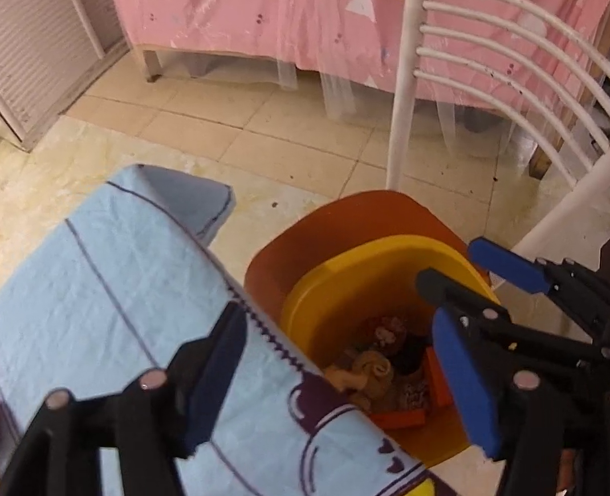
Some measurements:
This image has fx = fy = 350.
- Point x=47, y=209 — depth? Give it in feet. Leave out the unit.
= 4.3
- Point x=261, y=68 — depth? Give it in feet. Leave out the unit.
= 4.8
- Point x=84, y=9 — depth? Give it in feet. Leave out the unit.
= 4.7
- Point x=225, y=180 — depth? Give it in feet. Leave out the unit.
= 4.1
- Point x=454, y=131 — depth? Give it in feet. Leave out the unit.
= 3.6
